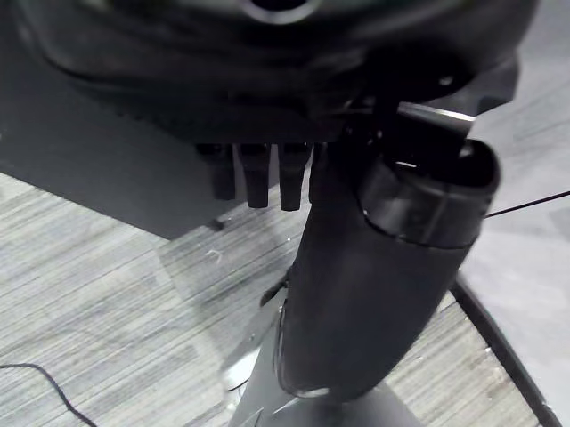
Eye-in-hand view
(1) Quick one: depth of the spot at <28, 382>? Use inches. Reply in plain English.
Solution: Somewhere near 21.7 in.
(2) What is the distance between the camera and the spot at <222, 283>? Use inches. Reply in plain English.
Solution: That's 24.7 in.
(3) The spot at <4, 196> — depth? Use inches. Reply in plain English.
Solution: Roughly 24.2 in.
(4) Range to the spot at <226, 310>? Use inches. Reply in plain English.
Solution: The spot at <226, 310> sits about 24.2 in away.
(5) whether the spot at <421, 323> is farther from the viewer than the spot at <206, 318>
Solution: no
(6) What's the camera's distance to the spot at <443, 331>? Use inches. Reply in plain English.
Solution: About 25.8 in from the camera.
